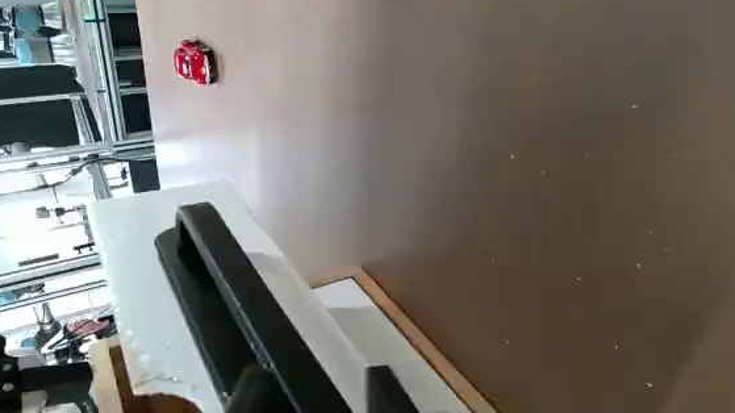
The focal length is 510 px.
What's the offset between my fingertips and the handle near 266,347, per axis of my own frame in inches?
To get to the handle near 266,347: 0.7 inches left, 0.5 inches up and 0.0 inches back.
